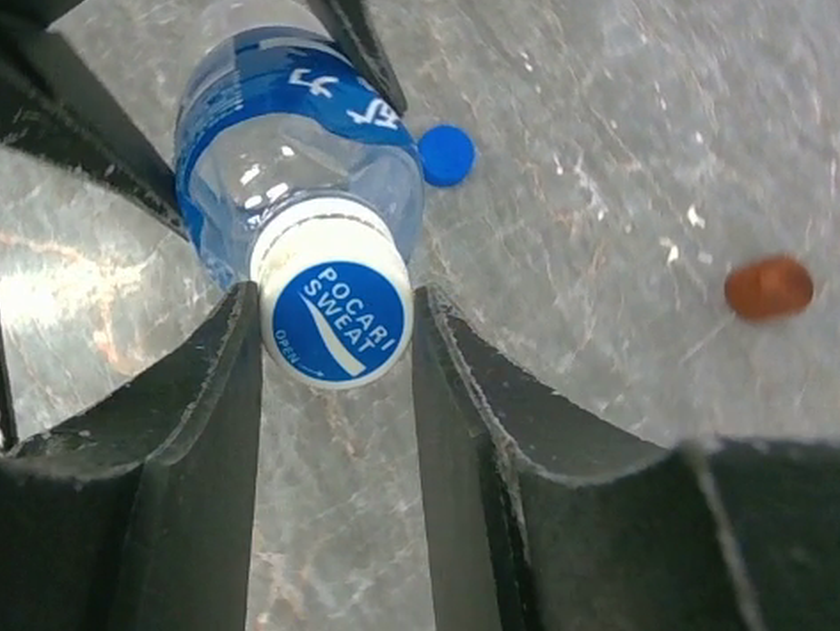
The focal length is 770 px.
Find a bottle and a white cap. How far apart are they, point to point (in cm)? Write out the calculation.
Bottle: at (297, 157), depth ≈ 17.1 cm
White cap: at (327, 271), depth ≈ 13.8 cm
Offset in the image plane ≈ 2.4 cm
Depth offset = 17.1 - 13.8 = 3.3 cm
Total distance = sqrt(offset in the image plane^2 + depth offset^2) = sqrt(2.4^2 + 3.3^2) = 4.1 cm
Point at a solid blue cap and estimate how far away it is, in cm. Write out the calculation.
Location: (448, 151)
Edge pixels: (441, 124), (454, 183)
Size in the image = sqrt((454 - 441)^2 + (183 - 124)^2) = 60 px
True size ≈ 3.1 cm
Distance from the camera = focal length * true size / size in the image = 770 * 3.1 / 60 = 39.8 cm
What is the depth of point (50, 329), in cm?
35.3
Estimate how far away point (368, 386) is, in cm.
36.0
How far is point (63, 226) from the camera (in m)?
0.367
